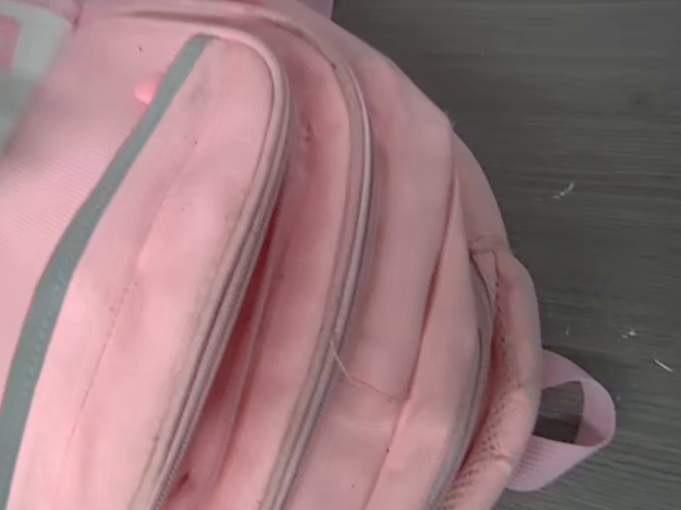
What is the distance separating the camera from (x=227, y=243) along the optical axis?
18.2 centimetres

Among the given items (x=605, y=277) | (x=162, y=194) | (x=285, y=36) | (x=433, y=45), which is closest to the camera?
(x=162, y=194)

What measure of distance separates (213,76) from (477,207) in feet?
0.417

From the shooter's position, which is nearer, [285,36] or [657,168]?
[285,36]

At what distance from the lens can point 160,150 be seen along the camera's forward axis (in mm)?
205

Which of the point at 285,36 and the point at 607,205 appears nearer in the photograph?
the point at 285,36

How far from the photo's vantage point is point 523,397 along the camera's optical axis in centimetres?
24.2

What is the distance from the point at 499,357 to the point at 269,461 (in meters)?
0.109

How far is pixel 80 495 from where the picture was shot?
0.566 feet

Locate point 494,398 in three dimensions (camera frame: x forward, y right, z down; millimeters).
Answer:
(243, 58, 53)

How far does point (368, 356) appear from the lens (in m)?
0.205

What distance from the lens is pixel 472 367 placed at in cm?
22.4

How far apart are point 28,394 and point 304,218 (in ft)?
0.359

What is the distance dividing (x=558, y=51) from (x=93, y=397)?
300mm

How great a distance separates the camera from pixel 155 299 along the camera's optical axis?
0.181 metres

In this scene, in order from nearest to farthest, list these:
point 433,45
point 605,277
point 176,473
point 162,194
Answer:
point 176,473
point 162,194
point 605,277
point 433,45

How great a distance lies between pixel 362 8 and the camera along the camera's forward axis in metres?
0.381

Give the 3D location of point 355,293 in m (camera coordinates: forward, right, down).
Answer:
(0.201, 0.003, 0.012)

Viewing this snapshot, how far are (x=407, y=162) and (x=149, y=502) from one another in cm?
14.3

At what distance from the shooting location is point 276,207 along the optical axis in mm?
195

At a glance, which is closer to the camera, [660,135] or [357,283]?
[357,283]

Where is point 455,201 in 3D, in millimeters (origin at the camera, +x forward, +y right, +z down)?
(238, 43, -20)

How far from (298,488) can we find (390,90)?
5.74 inches
